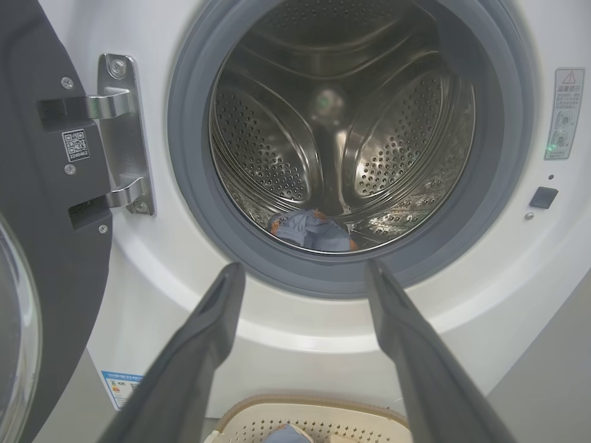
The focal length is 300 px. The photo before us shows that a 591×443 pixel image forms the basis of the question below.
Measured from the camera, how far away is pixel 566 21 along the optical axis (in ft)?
0.614

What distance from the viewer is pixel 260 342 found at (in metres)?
0.352

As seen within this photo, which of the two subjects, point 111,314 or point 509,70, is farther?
point 111,314

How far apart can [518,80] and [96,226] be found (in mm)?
346

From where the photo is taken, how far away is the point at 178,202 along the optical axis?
28.8 centimetres

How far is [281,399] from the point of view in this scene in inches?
15.84

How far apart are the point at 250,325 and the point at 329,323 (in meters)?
0.091

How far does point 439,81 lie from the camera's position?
0.488 m

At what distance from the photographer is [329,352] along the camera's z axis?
1.181ft

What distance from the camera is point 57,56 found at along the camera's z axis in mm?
176

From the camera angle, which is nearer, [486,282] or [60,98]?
[60,98]

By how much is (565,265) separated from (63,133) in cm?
44.5

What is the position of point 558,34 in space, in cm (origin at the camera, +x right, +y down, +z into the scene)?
(18.9, -13.6, 19.3)

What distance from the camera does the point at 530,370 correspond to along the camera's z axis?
25.12 inches

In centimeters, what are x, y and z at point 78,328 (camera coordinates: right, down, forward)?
(-17.5, 8.7, 24.8)

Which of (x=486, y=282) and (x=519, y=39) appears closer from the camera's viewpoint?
(x=519, y=39)

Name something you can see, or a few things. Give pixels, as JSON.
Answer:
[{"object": "steel drum", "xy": [345, 141]}]

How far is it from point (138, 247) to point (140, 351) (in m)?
0.148
